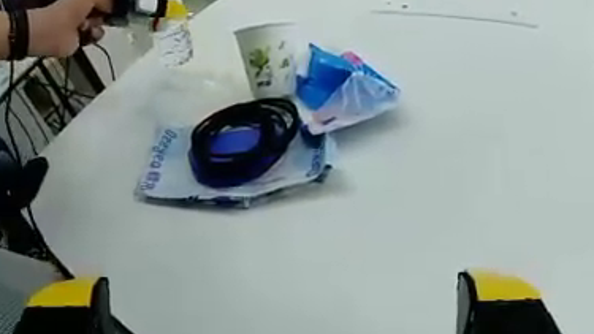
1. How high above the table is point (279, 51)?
Point (279, 51) is 6.9 centimetres above the table.
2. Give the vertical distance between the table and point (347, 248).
Measured up from the table, point (347, 248) is at 0.0 centimetres.
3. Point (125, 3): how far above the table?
Relative to the table, the height of point (125, 3) is 16.3 centimetres.
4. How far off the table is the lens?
The camera is 22.5 centimetres above the table.
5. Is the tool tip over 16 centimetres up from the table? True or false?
false
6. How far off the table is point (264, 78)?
Measured up from the table, point (264, 78) is at 4.7 centimetres.
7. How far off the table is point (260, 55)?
Point (260, 55) is 7.2 centimetres above the table.
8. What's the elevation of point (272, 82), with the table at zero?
Point (272, 82) is 4.1 centimetres above the table.
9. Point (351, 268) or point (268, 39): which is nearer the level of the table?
Of point (351, 268) and point (268, 39), point (351, 268) is lower.
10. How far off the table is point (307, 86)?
Relative to the table, the height of point (307, 86) is 2.1 centimetres.
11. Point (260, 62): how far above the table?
Measured up from the table, point (260, 62) is at 6.4 centimetres.
